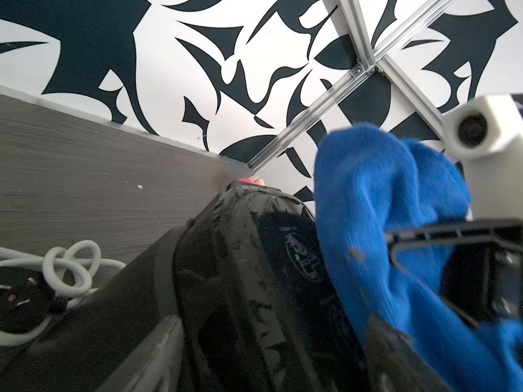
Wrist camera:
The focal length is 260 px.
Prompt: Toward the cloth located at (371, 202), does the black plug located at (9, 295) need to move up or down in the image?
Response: up

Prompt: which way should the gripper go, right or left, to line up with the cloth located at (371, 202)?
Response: right

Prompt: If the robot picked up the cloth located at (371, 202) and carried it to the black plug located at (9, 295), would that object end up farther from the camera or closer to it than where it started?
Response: farther

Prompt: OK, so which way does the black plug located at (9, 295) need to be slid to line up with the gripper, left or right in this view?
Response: right

